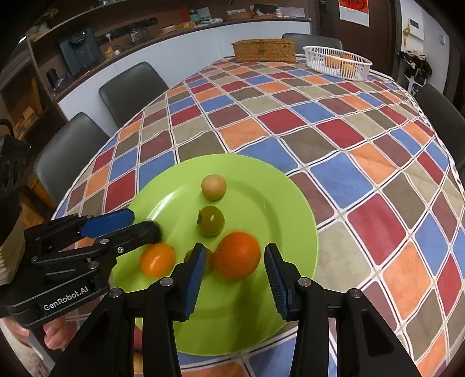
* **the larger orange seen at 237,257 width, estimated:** 3.4 centimetres.
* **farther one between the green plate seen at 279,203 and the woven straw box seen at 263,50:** The woven straw box.
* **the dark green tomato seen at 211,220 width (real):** 2.6 centimetres.
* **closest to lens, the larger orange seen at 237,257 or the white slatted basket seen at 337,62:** The larger orange.
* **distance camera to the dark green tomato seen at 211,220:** 16.3 centimetres.
